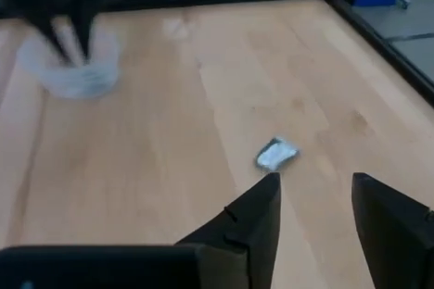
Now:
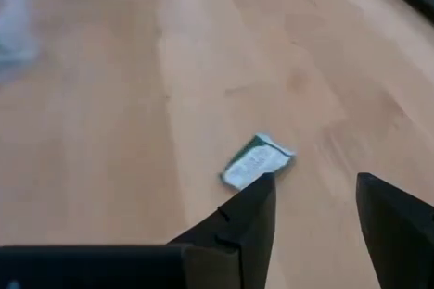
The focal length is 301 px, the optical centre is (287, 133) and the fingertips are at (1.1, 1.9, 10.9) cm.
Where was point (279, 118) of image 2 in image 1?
[288, 126]
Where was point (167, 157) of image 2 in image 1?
[219, 149]
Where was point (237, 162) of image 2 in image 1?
[264, 152]
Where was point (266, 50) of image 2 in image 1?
[274, 80]
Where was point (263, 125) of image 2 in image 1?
[278, 130]
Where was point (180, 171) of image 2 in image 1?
[229, 158]
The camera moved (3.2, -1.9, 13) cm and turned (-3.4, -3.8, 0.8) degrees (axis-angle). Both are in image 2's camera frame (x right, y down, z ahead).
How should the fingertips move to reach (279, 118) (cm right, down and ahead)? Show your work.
Same point in image 1: (288, 126)
Lens distortion: small
Without the rotation = (288, 126) rotated by (3.4, 3.8, -0.8) degrees = (308, 108)
Parallax in x = 308 - 279 = 29 px
Pixels from centre = 308 - 287 = 21 px
Depth = (focal length * move right - pixels from centre * move ahead) / parallax = (301 * 3.2 - 21 * 13) / 29 = (963.2 - 273) / 29 = 690.2 / 29 = 23.8 cm
Right of the camera = (x - centre x) * depth / focal length = (279 - 287) * 23.8 / 301 = -0.6 cm
Down from the camera = (y - centre y) * depth / focal length = (118 - 133) * 23.8 / 301 = -1.2 cm
From the fingertips = (right, down, depth) - fingertips = (-0.6, -1.2, 23.8) - (1.1, 1.9, 10.9) = (-1.7, -3.1, 12.9) cm
Is that point where the fingertips would close? no
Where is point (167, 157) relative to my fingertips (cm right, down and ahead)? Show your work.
Same point in image 1: (219, 149)
Lens distortion: small
Without the rotation = (219, 149) rotated by (3.4, 3.8, -0.8) degrees = (240, 132)
Parallax in x = 240 - 167 = 73 px
Pixels from centre = 240 - 287 = -47 px
Depth = (focal length * move right - pixels from centre * move ahead) / parallax = (301 * 3.2 - (-47) * 13) / 73 = (963.2 - (-611)) / 73 = 1574.2 / 73 = 21.6 cm
Right of the camera = (x - centre x) * depth / focal length = (167 - 287) * 21.6 / 301 = -8.6 cm
Down from the camera = (y - centre y) * depth / focal length = (157 - 133) * 21.6 / 301 = 1.7 cm
From the fingertips = (right, down, depth) - fingertips = (-8.6, 1.7, 21.6) - (1.1, 1.9, 10.9) = (-9.7, -0.2, 10.7) cm
Is that point where the fingertips would close? no
